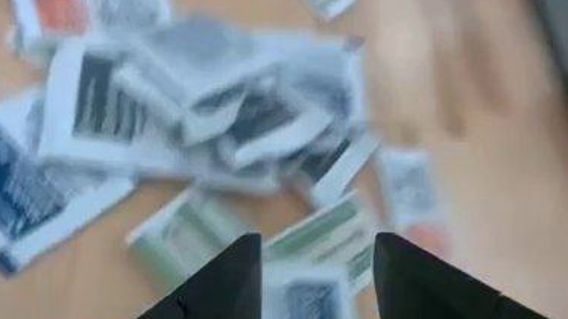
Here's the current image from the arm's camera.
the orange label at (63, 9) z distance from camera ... 188 millimeters
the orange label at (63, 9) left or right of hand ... Left
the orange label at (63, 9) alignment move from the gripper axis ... 93 millimeters to the left / 50 millimeters up
